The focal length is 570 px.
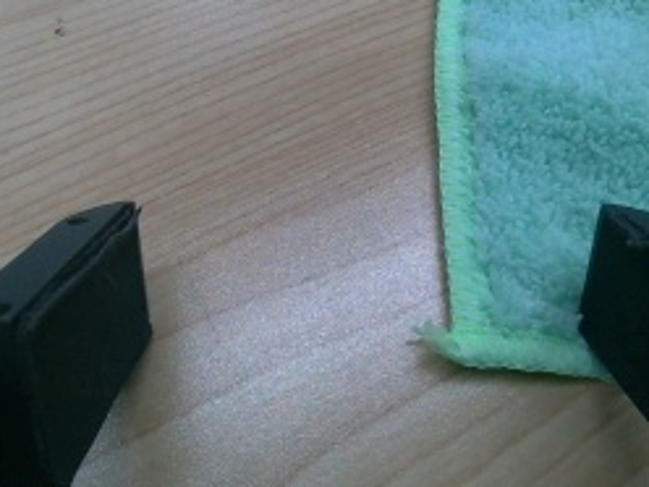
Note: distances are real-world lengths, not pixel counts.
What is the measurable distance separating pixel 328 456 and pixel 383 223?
45mm

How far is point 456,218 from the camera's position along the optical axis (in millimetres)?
111

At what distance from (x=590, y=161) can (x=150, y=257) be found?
0.08 metres

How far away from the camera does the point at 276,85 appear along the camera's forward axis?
0.13 m

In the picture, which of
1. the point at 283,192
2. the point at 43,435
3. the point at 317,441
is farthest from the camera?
the point at 283,192

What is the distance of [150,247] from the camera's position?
109mm

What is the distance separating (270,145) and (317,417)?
56mm

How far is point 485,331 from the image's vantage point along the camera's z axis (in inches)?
3.99

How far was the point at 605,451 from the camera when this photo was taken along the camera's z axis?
9.4 cm

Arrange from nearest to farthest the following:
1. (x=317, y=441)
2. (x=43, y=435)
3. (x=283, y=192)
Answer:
(x=43, y=435) → (x=317, y=441) → (x=283, y=192)

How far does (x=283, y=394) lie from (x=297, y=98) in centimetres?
6.4

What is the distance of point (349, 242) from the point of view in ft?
0.36

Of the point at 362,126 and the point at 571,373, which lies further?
the point at 362,126

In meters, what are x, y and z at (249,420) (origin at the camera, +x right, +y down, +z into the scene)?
(-0.013, 0.030, 0.096)

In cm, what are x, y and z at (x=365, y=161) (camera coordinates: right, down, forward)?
(0.8, -1.7, 11.8)

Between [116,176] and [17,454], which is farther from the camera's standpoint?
[116,176]

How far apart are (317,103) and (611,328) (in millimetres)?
74

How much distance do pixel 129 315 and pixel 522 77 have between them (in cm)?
8.5

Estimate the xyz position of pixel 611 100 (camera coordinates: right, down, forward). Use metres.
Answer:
(0.055, -0.027, 0.107)

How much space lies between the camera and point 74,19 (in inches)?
5.29

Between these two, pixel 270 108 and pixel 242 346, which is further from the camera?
pixel 270 108

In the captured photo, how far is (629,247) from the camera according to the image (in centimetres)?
7.9

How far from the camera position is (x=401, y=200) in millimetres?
114
